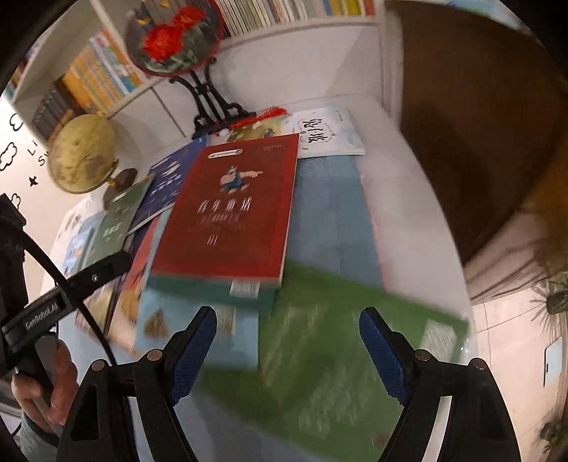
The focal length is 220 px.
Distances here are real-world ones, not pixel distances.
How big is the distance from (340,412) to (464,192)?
29.8cm

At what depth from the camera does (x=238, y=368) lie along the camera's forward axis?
18.1cm

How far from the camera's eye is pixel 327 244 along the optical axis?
0.722ft

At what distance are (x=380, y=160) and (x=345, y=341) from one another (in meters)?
0.231

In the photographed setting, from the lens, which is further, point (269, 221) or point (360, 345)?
point (269, 221)

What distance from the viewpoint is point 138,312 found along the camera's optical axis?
22.9cm

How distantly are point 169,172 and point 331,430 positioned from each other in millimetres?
462

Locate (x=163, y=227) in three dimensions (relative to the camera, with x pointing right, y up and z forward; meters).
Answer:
(-0.172, 0.032, 0.276)

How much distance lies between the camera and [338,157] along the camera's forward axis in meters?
0.270

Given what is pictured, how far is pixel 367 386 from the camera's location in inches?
5.85

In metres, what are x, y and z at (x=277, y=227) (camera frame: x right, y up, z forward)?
(-0.008, 0.023, 0.223)

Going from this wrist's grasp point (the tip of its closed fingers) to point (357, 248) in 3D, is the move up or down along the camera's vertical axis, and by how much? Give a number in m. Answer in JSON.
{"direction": "up", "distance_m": 0.038}

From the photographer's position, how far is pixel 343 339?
17.2cm

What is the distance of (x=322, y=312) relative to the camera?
0.187 m

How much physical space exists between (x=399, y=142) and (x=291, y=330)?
0.987 feet

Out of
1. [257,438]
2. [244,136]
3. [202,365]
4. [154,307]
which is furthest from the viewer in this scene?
[244,136]

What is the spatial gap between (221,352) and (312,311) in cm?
9.5

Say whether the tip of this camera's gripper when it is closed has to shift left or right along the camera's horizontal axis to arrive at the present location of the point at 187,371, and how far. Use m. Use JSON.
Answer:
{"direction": "left", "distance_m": 0.040}

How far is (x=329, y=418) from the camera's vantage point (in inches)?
5.65

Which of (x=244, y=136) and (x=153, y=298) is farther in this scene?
(x=244, y=136)

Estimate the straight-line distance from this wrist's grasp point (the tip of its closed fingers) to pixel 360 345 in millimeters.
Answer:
85

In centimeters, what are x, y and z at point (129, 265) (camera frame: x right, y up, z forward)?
(-12.7, -1.2, 14.6)

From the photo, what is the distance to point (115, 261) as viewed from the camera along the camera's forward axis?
136 mm

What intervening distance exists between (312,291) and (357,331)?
55mm

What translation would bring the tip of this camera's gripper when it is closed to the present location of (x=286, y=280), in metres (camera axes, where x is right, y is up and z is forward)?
(0.000, 0.008, 0.081)

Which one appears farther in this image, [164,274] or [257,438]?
[164,274]

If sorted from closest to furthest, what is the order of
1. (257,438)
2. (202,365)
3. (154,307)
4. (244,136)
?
(257,438), (202,365), (154,307), (244,136)
